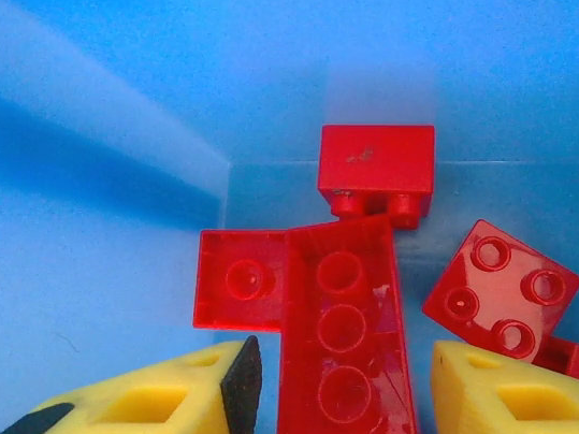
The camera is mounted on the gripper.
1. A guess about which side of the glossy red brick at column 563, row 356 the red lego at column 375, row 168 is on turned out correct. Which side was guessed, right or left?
left
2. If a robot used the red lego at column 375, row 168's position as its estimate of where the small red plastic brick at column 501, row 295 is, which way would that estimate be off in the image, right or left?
left
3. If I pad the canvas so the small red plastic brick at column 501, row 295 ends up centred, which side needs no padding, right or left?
left
